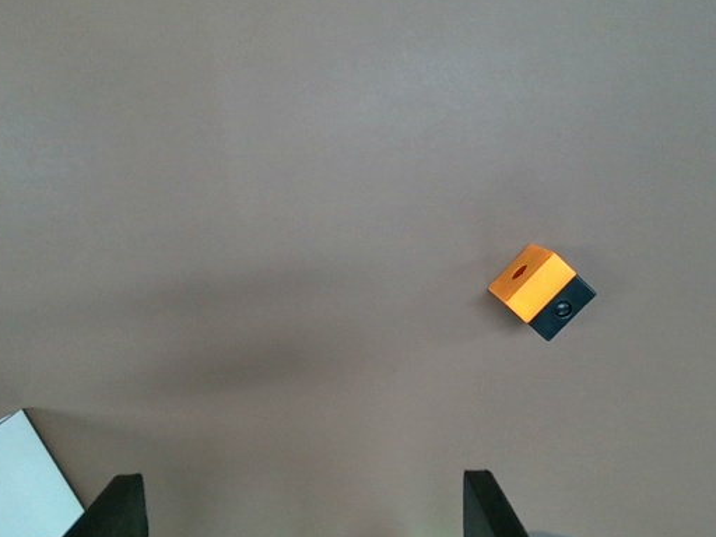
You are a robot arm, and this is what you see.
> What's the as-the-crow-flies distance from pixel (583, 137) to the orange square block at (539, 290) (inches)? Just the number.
7.2
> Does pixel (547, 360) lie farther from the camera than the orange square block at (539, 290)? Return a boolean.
true
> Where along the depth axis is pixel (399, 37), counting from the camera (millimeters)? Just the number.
579
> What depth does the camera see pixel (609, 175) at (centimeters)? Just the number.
60.9
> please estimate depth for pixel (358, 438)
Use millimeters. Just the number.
664
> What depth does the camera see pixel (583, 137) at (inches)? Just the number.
23.7
